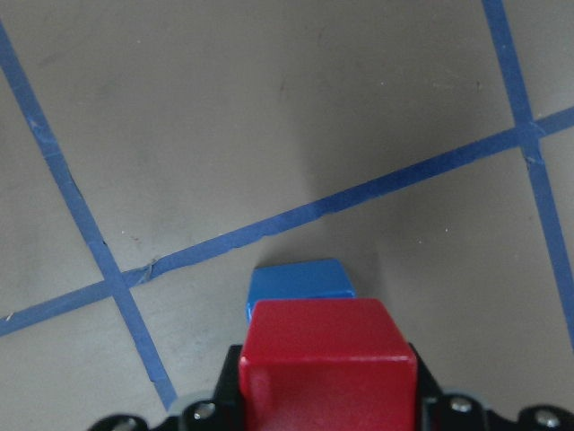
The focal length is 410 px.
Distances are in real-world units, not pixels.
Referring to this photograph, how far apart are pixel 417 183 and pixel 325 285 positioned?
0.079 m

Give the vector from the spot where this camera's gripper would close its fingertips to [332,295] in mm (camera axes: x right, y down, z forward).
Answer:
(7, -23, 26)

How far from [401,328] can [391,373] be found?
0.428 ft

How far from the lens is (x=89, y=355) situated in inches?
9.43

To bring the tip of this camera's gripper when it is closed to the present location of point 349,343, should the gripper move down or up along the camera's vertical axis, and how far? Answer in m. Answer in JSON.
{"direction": "up", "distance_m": 0.021}

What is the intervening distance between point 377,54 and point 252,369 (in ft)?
0.547

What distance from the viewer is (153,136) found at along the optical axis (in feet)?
0.713

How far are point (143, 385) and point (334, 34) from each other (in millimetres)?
223

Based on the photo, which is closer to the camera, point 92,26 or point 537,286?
point 92,26

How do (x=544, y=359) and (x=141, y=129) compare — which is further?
(x=544, y=359)

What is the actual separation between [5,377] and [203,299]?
127 mm

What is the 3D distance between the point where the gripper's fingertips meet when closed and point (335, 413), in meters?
0.040

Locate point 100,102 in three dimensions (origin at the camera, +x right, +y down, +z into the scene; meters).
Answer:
(-0.099, -0.057, 0.214)

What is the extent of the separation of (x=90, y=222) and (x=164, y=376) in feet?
0.325

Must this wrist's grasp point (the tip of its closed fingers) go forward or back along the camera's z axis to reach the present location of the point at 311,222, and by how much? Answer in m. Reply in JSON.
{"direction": "forward", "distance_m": 0.068}

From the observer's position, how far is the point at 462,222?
0.230m

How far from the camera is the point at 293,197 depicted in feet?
0.739

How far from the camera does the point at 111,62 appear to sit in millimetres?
210

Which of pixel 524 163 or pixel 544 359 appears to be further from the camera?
pixel 544 359

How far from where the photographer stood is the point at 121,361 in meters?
0.241

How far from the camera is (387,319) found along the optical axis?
0.460 ft

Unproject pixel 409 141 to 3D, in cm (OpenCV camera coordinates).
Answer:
(6.2, -3.8, 22.1)

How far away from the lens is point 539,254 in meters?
0.234

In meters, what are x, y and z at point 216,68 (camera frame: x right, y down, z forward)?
(-0.039, -0.074, 0.212)

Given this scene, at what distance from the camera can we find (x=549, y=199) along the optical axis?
22.9cm
